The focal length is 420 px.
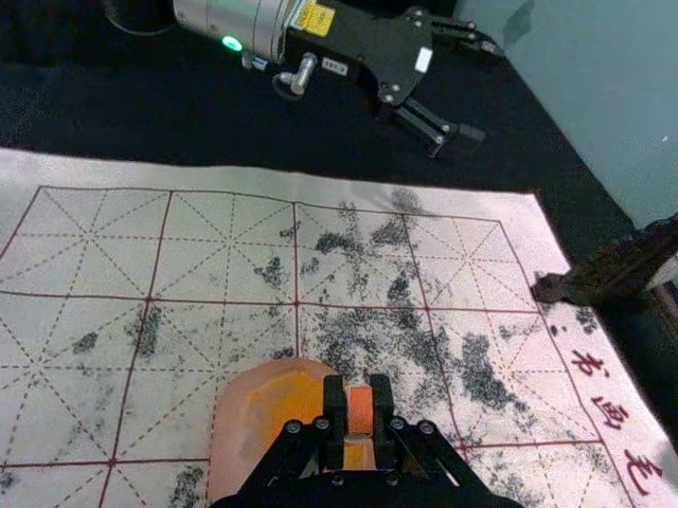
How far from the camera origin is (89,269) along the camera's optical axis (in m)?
0.283

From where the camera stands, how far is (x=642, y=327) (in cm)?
34.2

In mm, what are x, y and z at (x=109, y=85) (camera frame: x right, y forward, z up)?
(-230, 420, 172)

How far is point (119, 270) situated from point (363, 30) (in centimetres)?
23.4

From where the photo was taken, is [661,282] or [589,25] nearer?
[661,282]

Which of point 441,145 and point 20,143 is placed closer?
point 441,145

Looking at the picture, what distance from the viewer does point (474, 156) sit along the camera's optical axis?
1.497 feet

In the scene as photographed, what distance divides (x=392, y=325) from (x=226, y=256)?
0.132m

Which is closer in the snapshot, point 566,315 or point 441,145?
point 441,145

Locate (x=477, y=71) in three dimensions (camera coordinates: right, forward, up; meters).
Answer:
(0.202, 0.595, 0.263)

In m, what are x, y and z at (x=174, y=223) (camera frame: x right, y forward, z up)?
(-0.124, 0.319, 0.023)

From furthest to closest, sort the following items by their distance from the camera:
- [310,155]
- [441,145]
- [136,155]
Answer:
1. [310,155]
2. [136,155]
3. [441,145]

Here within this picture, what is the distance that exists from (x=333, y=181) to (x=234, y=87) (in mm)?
171

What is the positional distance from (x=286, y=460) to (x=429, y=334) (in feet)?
0.634

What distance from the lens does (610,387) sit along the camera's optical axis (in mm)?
300

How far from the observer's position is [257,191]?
1.175 feet

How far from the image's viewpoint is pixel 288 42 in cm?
28.0

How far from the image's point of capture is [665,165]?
1.330 feet

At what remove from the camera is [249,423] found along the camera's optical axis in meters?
0.228

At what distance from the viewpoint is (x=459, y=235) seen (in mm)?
373

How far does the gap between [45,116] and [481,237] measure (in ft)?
1.346

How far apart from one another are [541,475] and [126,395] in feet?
0.823

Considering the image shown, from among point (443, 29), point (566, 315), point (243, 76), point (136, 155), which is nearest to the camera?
point (443, 29)
